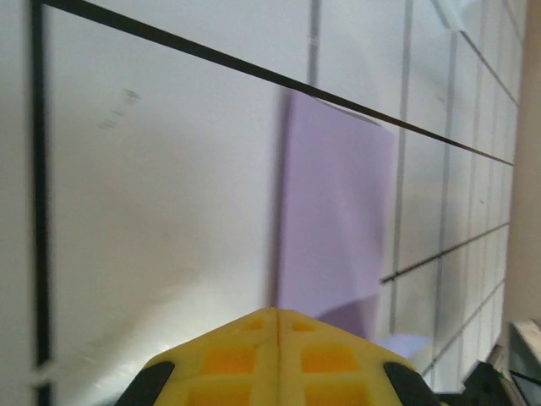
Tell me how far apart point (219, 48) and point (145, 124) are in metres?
0.04

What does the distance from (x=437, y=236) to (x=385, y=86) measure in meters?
0.15

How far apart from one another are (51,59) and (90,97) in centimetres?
1.0

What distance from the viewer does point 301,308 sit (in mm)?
149

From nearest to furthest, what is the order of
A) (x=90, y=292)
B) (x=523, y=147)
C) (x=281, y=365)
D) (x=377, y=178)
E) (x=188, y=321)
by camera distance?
(x=281, y=365), (x=90, y=292), (x=188, y=321), (x=377, y=178), (x=523, y=147)

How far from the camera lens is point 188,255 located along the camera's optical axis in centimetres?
10.3

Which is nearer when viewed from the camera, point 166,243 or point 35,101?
point 35,101

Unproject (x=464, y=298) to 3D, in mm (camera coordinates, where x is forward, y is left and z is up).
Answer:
(377, -222, -106)

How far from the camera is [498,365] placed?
0.59 metres

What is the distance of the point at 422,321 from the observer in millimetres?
272

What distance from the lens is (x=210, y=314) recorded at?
0.11 meters

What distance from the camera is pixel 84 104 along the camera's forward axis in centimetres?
7.9

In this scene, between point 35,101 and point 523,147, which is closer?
point 35,101

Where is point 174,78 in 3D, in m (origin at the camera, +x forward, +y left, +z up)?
(0.096, 0.027, 0.036)

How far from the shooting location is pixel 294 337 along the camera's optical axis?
73mm

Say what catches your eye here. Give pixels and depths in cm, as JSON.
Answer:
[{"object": "sheet", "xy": [338, 211], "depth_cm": 16.5}]

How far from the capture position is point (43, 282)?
0.07 m

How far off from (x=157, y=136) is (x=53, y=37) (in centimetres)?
3.2
